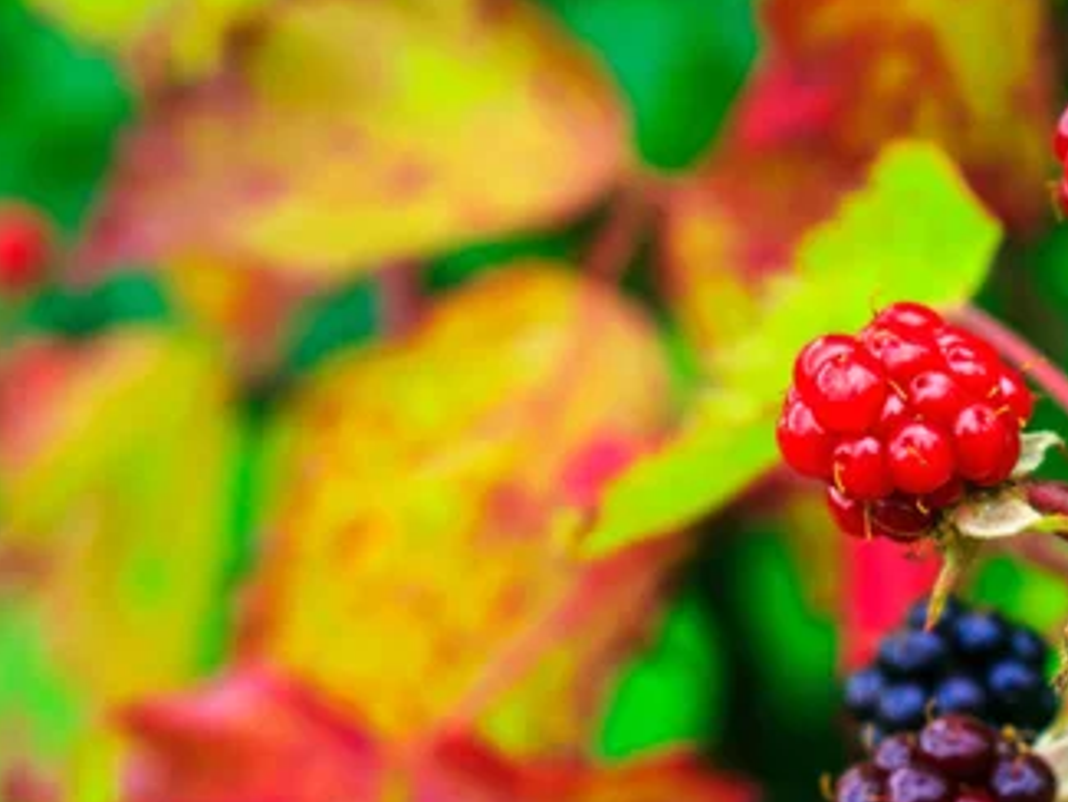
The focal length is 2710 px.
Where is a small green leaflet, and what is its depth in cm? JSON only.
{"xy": [803, 307], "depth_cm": 20.6}
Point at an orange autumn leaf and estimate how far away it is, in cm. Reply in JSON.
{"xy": [366, 133], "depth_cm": 26.2}
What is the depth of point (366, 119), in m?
0.262
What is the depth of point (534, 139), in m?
0.265
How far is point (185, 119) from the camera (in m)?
0.260
